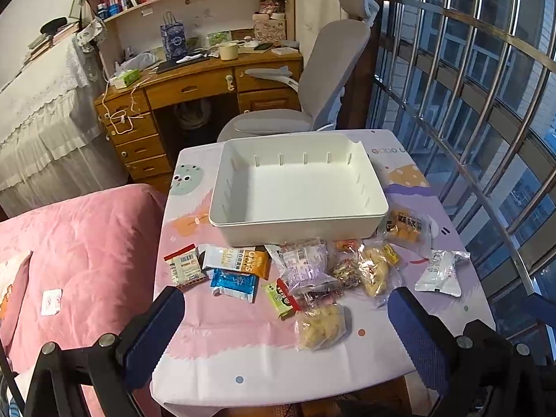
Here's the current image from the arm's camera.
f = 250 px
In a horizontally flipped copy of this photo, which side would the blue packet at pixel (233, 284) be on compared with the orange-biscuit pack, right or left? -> right
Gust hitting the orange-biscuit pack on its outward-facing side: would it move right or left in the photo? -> left
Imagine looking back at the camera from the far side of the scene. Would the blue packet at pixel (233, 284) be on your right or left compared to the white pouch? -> right
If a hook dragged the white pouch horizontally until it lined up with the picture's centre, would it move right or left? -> left
